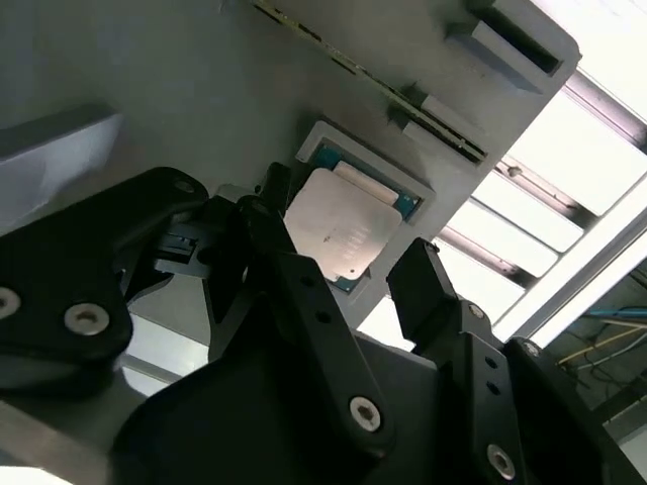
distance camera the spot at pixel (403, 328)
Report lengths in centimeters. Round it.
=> 13 cm
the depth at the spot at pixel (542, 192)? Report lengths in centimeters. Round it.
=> 18 cm
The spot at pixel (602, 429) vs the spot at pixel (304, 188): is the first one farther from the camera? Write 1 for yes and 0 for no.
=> 0
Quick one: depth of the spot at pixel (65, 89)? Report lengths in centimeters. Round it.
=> 15 cm
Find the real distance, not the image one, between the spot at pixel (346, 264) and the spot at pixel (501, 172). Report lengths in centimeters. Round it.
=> 8 cm
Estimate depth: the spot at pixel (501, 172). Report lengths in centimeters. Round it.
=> 18 cm
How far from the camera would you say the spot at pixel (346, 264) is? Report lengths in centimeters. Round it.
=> 17 cm
